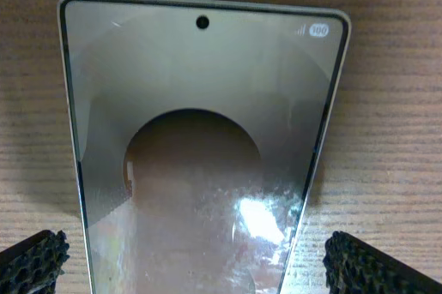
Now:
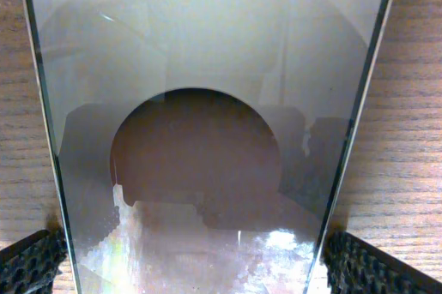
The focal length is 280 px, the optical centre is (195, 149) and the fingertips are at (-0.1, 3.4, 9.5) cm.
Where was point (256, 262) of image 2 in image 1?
[242, 251]
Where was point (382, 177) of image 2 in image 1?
[347, 181]
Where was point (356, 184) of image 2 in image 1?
[326, 187]
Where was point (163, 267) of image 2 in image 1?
[164, 254]
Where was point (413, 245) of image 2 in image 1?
[375, 239]
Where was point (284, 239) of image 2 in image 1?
[265, 232]
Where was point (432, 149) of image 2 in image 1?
[389, 160]
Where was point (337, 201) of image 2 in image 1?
[308, 200]
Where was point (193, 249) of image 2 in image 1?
[189, 239]
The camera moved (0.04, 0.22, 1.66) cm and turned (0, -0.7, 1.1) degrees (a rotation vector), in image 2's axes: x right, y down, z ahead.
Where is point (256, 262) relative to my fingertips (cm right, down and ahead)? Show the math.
Match in image 1: (242, 251)
Lens distortion: small
Without the rotation = (242, 251) rotated by (0, 0.7, -1.1) degrees = (247, 250)
Disparity in y = 250 - 262 = -12 px
Pixels from centre = 250 - 149 = 101 px
Depth = (focal length * move down - pixels from centre * move ahead) / disparity = (280 * 0.22 - 101 * 1.66) / (-12) = (61.6 - 167.66) / (-12) = -106.06 / (-12) = 8.8 cm
Right of the camera = (x - centre x) * depth / focal length = (256 - 195) * 8.8 / 280 = 1.9 cm
Down from the camera = (y - centre y) * depth / focal length = (262 - 149) * 8.8 / 280 = 3.6 cm
From the fingertips = (right, down, depth) - fingertips = (1.9, 3.6, 8.8) - (-0.1, 3.4, 9.5) = (2.0, 0.2, -0.7) cm
Between the fingers? maybe
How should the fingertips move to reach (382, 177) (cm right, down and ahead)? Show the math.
Match in image 1: (347, 181)
Lens distortion: small
Without the rotation = (347, 181) rotated by (0, 0.7, -1.1) degrees = (352, 178)
Disparity in x = 352 - 382 = -30 px
Pixels from centre = 352 - 195 = 157 px
Depth = (focal length * move right - pixels from centre * move ahead) / disparity = (280 * 0.04 - 157 * 1.66) / (-30) = (11.2 - 260.62) / (-30) = -249.42 / (-30) = 8.3 cm
Right of the camera = (x - centre x) * depth / focal length = (382 - 195) * 8.3 / 280 = 5.5 cm
Down from the camera = (y - centre y) * depth / focal length = (177 - 149) * 8.3 / 280 = 0.8 cm
From the fingertips = (right, down, depth) - fingertips = (5.5, 0.8, 8.3) - (-0.1, 3.4, 9.5) = (5.6, -2.6, -1.2) cm
Between the fingers? no
